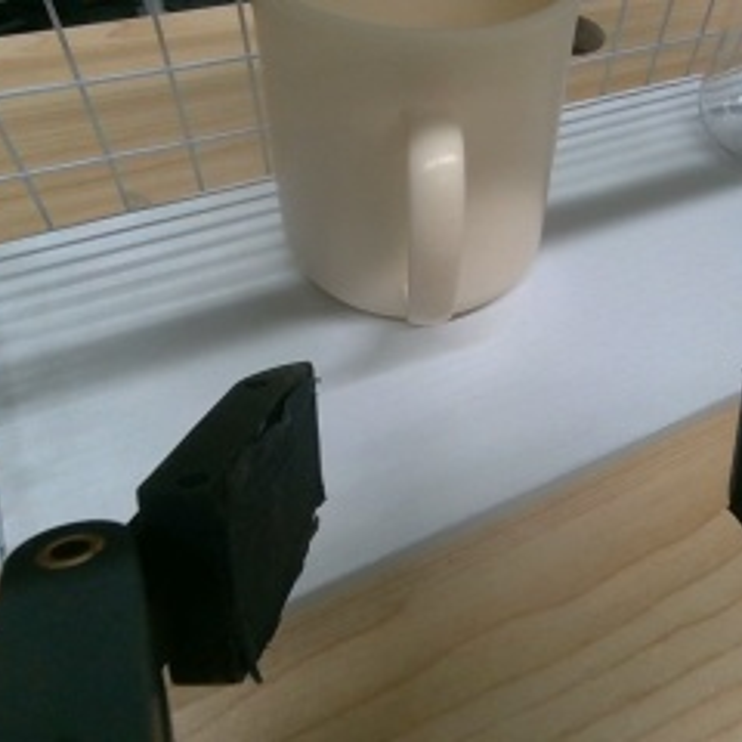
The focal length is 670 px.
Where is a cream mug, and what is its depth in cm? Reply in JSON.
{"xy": [415, 146], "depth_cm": 13.6}
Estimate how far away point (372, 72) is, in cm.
14.4
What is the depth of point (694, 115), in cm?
29.3
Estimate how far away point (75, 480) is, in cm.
17.0
